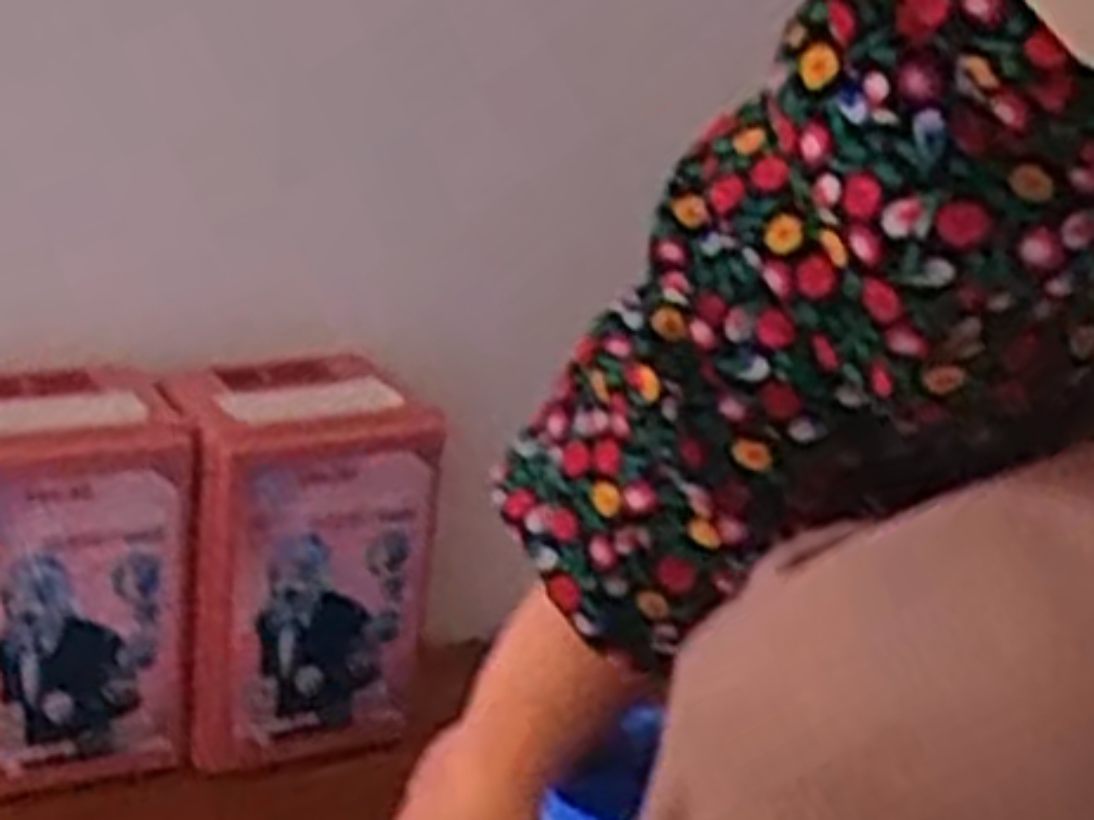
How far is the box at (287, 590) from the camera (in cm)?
96.7
